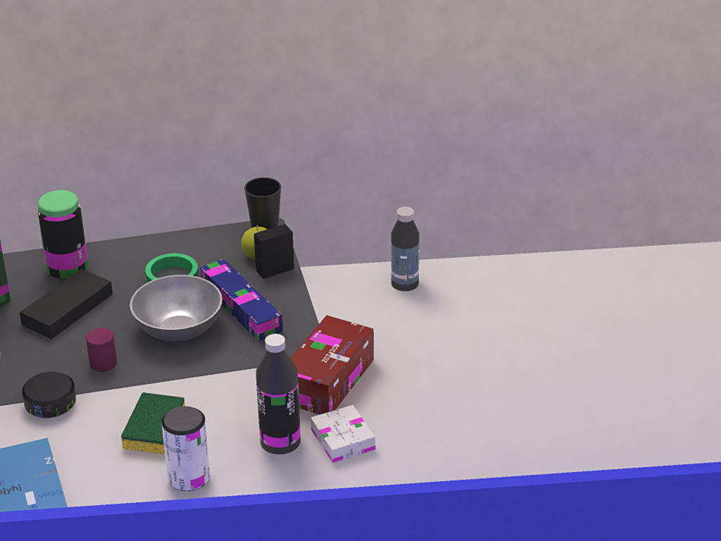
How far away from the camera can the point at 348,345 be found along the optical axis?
8.773 ft

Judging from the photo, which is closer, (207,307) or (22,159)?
(207,307)

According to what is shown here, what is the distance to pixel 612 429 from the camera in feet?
8.526

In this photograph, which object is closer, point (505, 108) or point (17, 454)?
point (17, 454)

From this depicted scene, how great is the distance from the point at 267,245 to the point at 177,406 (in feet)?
1.360

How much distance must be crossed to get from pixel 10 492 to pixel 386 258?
3.835 feet

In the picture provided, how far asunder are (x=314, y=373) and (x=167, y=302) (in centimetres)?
37.9

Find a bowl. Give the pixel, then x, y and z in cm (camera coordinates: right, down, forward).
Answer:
(176, 307), at (-32.6, 6.5, 286.1)

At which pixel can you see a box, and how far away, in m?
[66, 303], 2.840 m

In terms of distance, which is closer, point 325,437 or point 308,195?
point 325,437

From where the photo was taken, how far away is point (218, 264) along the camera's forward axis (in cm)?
291.6

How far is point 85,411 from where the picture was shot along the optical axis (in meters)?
2.650

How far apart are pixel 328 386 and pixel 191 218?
838 millimetres

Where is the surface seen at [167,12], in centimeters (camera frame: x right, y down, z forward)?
(-36.3, -48.7, 304.6)

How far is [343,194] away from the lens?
3.317m

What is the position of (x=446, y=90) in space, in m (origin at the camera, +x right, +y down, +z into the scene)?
(0.169, -0.356, 3.197)

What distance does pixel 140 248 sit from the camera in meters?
3.030

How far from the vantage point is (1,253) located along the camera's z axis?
2834 mm

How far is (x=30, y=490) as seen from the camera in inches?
97.84
